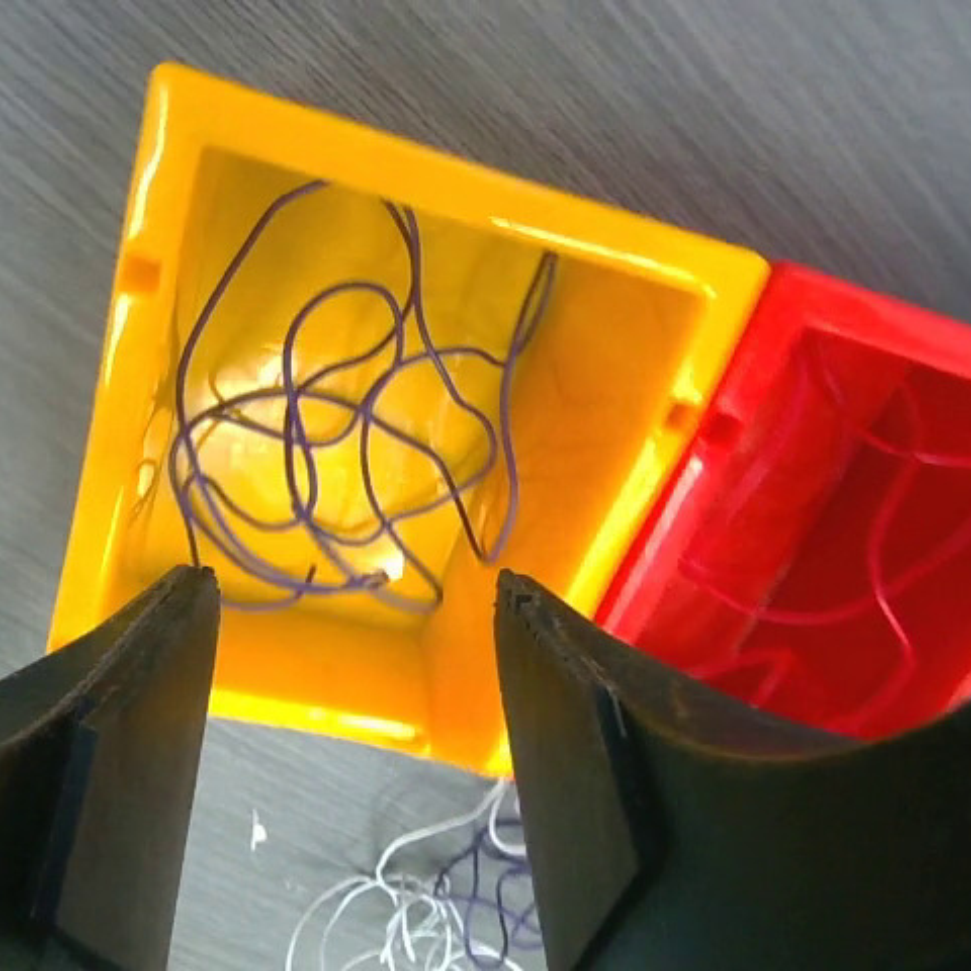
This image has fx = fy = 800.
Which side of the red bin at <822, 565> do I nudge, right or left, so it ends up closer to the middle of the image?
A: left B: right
B

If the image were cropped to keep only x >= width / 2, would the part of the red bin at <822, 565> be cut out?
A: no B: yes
A

